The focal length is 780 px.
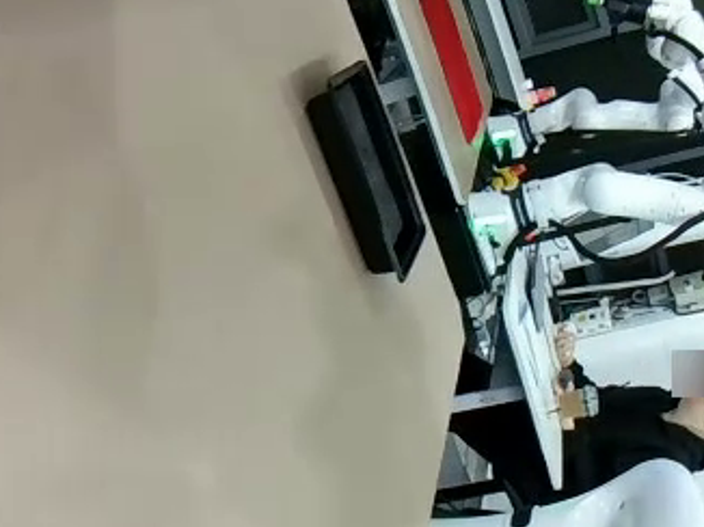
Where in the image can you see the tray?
[370,171]

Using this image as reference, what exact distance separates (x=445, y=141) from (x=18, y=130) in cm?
155.3

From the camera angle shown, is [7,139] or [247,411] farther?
[247,411]

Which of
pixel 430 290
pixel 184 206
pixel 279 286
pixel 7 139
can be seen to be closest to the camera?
pixel 7 139

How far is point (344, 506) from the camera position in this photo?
1.729ft

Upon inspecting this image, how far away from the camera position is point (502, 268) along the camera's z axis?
6.654 ft

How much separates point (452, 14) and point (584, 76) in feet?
7.69

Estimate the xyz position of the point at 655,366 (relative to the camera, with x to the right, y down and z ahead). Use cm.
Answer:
(172.6, 56.0, 419.5)

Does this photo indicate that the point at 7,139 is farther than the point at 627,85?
No

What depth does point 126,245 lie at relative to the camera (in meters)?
0.38

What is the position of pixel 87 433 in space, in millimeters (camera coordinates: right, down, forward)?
(-113, 69, 313)

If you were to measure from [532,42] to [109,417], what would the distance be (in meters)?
4.56

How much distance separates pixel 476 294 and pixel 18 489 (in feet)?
5.70

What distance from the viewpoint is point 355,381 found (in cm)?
60.9

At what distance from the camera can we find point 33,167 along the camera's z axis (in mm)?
324

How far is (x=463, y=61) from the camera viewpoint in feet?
7.76

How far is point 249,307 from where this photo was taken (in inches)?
18.82

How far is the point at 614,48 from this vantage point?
436.9 centimetres
